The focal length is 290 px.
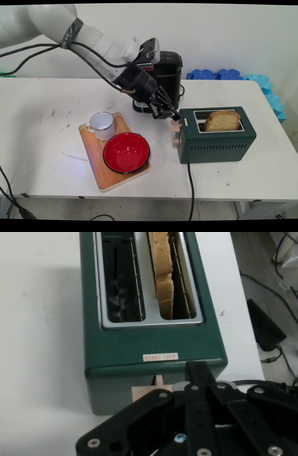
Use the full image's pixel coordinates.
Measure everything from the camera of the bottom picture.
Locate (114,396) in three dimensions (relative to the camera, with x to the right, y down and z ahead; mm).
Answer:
(-35, 54, 300)

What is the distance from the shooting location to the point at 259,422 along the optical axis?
11.0 cm

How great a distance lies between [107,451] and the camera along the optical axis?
104mm

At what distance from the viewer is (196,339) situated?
0.865ft

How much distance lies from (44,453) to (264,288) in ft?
3.689

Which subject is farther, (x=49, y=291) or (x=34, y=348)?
(x=49, y=291)

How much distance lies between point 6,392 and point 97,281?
0.668ft

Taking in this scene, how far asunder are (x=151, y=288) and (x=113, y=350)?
76 millimetres

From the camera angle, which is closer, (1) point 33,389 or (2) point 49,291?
(1) point 33,389

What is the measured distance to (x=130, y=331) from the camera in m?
0.260

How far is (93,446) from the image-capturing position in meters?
0.107

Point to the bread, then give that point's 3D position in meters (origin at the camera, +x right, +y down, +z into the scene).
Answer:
[163, 281], at (0.013, -0.057, 0.267)

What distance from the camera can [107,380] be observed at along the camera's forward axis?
0.252 metres

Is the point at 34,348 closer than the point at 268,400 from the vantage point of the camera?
No

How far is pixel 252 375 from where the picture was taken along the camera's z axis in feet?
1.412

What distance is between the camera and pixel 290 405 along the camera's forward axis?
131 millimetres

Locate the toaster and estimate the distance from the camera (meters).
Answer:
[139,349], 0.253 meters

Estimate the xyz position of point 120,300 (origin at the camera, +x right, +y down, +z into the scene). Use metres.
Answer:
(-0.037, -0.058, 0.389)

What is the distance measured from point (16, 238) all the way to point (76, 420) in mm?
323
